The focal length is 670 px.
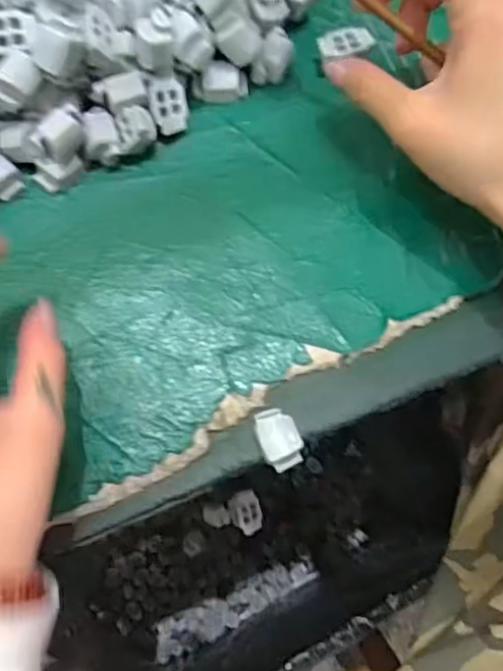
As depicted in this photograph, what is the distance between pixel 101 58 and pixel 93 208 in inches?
2.73

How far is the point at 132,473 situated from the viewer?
29.6 cm

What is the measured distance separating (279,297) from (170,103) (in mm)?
112

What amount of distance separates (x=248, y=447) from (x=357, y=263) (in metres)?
0.104

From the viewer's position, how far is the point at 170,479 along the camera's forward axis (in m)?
0.300

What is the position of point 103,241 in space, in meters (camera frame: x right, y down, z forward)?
(-0.073, -0.046, 0.324)

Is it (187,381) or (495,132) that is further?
(187,381)

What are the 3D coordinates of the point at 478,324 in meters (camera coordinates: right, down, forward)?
(0.109, -0.005, 0.330)

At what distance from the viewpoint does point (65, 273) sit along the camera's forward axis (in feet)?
1.036

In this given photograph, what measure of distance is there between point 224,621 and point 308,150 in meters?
0.832

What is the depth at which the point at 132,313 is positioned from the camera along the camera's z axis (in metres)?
0.315

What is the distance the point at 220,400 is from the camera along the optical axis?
30.7 centimetres

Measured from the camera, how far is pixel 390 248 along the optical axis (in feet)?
1.084

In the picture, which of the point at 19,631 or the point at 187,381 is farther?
the point at 187,381

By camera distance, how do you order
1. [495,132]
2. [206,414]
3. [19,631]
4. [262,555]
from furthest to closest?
[262,555] > [206,414] > [495,132] > [19,631]

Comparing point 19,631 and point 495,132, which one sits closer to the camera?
point 19,631

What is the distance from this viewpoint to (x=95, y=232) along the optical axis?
0.326 metres

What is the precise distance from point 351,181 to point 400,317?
7.3cm

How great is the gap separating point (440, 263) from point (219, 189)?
0.114m

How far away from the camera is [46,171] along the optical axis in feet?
1.045

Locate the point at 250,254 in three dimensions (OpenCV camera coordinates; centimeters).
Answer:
(-0.1, -4.0, 32.6)

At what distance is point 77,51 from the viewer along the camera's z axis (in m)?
0.300

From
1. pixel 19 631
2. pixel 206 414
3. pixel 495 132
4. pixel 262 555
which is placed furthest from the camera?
pixel 262 555
